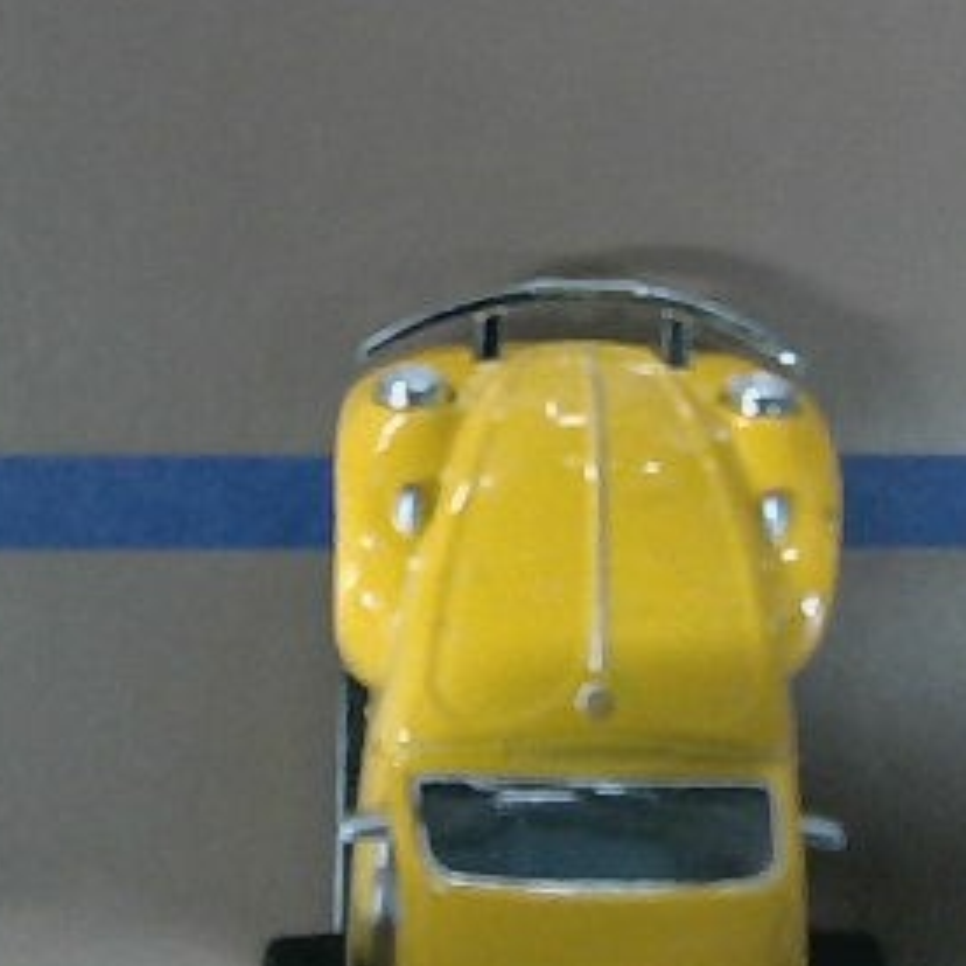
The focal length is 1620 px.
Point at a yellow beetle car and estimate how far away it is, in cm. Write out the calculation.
Location: (586, 519)
Opposite edges: (348, 775), (796, 775)
Apparent size = 796 - 348 = 448 px
Physical size ≈ 4.0 cm
Distance from the camera = focal length × physical size / apparent size = 1620 × 4.0 / 448 = 14.5 cm
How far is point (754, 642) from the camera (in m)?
0.142
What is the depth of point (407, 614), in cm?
14.6
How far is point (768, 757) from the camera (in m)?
0.141
